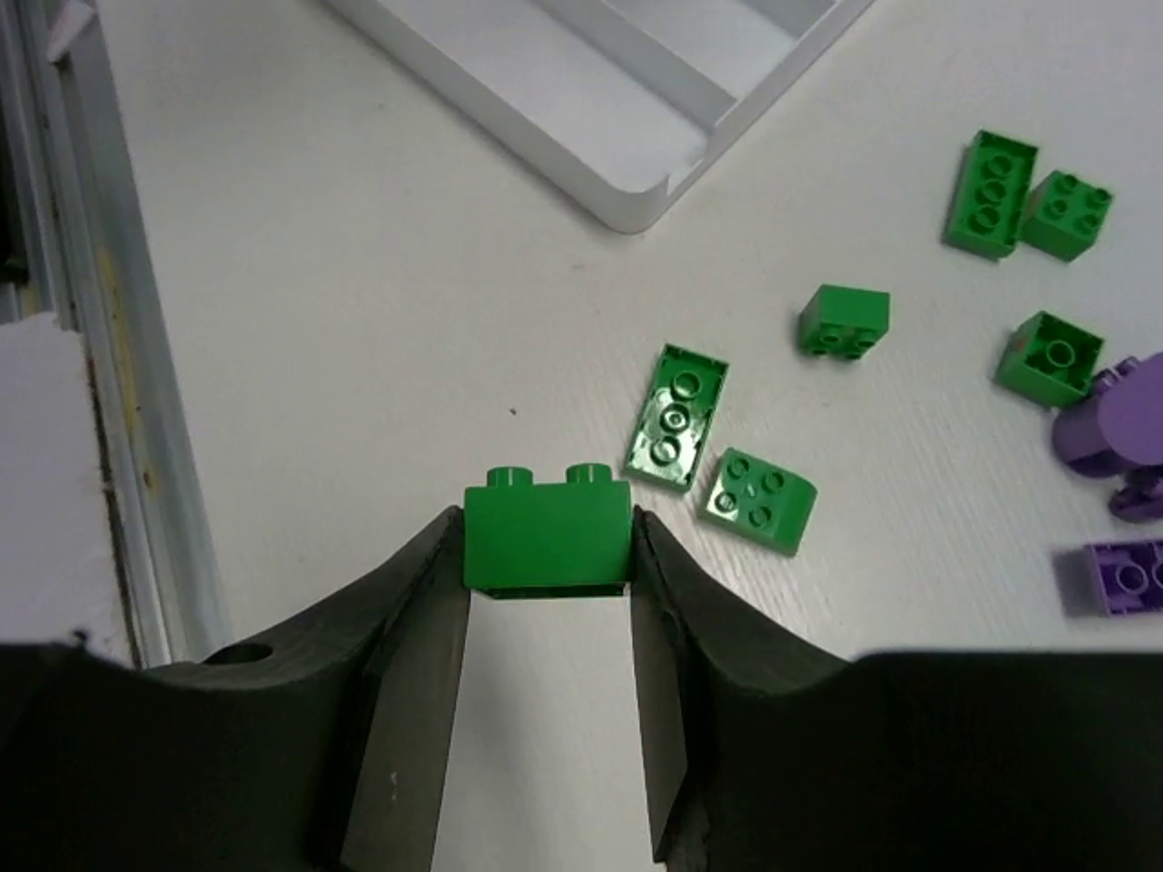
Direction check: does moving the green lego at pixel (538, 540) to the green brick at pixel (994, 180) mean going left or right in the image?
=> right
Compared with the purple brick at pixel (1123, 567), is the green lego at pixel (538, 540) closer to the camera or farther from it?
=> closer
Destination is the green brick at pixel (994, 180). Moving the green lego at pixel (538, 540) there: closer to the camera or farther from the camera?
=> farther
Looking at the picture, would you say the purple brick at pixel (1123, 567) is left or right of the green lego at pixel (538, 540)?
=> right
